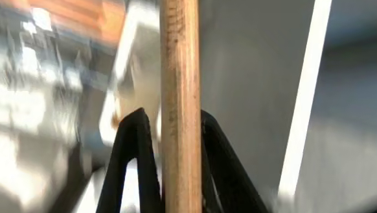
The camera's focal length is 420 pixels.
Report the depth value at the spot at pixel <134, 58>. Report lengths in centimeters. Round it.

Close to 50 cm.

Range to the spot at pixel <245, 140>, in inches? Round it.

Maybe 15 in.

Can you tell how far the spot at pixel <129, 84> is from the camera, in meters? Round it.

About 0.50 m.

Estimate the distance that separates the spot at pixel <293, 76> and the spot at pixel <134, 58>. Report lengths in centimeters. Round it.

Around 21 cm.

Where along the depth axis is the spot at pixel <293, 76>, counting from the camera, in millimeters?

Around 359 mm.

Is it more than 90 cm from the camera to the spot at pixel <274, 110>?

no

